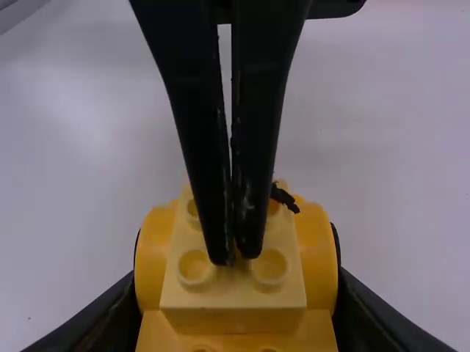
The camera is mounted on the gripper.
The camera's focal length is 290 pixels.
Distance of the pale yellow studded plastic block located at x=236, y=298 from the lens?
2.4in
